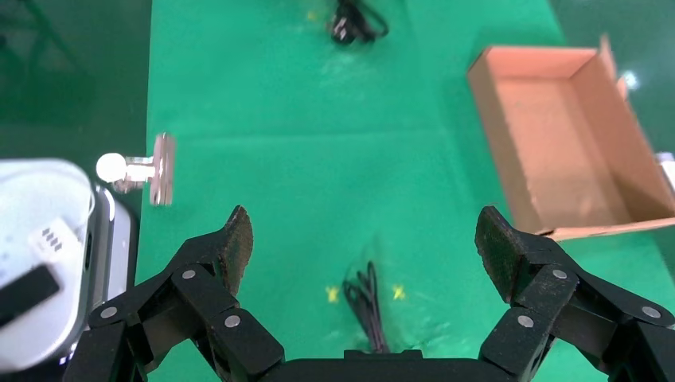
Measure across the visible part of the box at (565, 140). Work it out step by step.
True size ≈ 19.1 cm
Edge pixels: (495, 163), (636, 119)
Apparent size = sqrt((636 - 495)^2 + (163 - 119)^2) = 148 px
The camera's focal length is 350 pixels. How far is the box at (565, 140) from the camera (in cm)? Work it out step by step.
Depth = focal length * true size / apparent size = 350 * 19.1 / 148 = 45.2 cm
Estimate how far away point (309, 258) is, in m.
0.337
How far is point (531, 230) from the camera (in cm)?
38.3
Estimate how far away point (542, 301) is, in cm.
8.7
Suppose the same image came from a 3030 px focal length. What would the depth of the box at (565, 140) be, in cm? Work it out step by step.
Depth = focal length * true size / apparent size = 3030 * 19.1 / 148 = 391.0 cm
